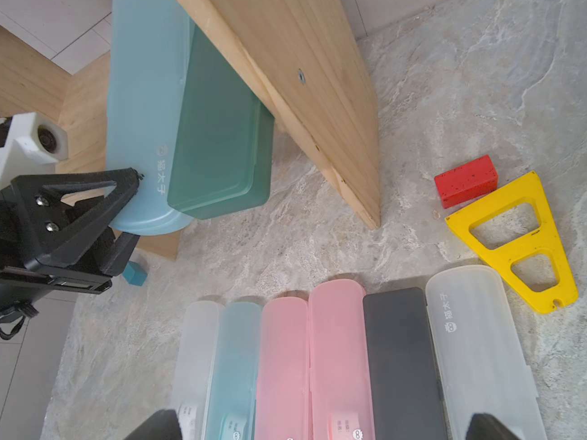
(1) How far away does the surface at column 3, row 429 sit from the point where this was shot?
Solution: 0.656 meters
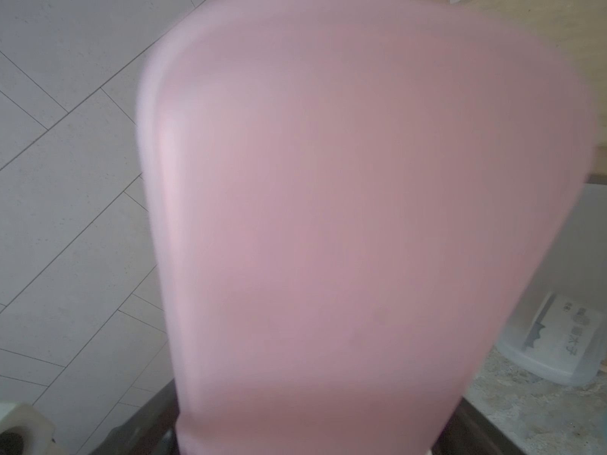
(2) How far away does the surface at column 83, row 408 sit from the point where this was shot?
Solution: 0.506 meters
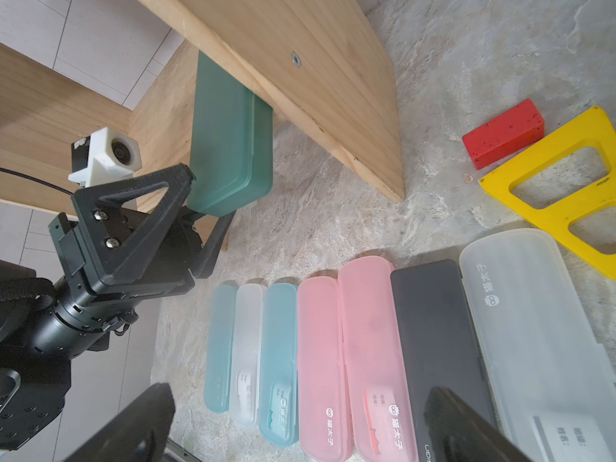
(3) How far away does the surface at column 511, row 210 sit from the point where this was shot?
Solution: 0.277 meters
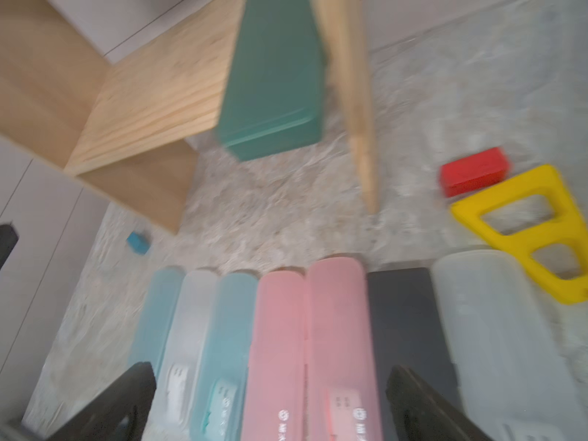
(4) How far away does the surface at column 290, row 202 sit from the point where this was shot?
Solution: 0.421 meters
